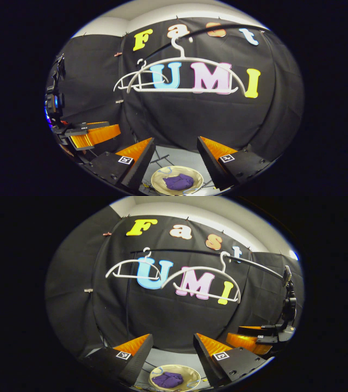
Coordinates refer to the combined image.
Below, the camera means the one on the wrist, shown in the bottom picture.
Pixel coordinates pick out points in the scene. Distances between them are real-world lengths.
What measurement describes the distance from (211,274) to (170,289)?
44.4 centimetres

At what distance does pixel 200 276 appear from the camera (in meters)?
0.798

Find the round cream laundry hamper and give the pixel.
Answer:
(193, 375)

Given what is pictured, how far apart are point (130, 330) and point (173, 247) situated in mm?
1142

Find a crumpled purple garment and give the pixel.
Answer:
[168, 379]

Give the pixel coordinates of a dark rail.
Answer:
(190,250)

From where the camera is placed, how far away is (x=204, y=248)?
29.34 inches

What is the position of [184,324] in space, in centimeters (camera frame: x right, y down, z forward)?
(11.6, 34.7, 87.4)

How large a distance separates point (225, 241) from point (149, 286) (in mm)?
1087

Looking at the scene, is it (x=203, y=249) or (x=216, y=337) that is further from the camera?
(x=216, y=337)

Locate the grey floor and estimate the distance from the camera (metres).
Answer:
[174, 359], 0.883 metres

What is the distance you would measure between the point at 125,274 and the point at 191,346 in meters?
1.257

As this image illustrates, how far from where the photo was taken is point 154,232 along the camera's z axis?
2.141 ft

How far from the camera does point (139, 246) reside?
0.677 meters

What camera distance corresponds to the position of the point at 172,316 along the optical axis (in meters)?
0.845

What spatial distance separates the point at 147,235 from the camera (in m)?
0.652

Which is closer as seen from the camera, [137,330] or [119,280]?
[119,280]

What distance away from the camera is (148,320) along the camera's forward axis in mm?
843

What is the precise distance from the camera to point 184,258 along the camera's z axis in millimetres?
756

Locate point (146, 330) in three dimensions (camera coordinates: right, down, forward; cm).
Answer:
(-31.1, 43.9, 87.2)
